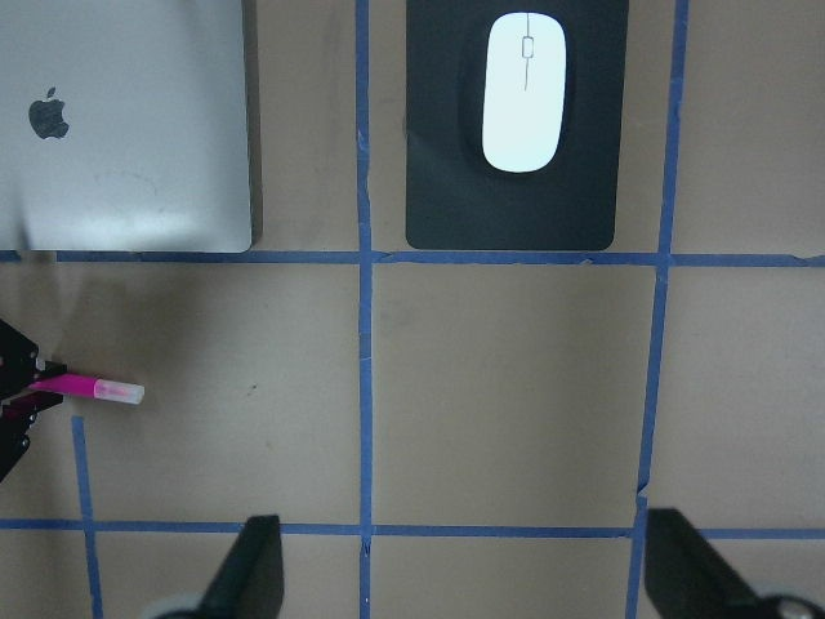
[INFO] Image vertical correction to aim the jaws at the mouse at column 525, row 76: Up.
[INFO] the mouse at column 525, row 76 sideways distance from gripper: Right by 6.7 centimeters.
[INFO] tool tip to the mouse at column 525, row 76 along axis: 30.0 centimeters.
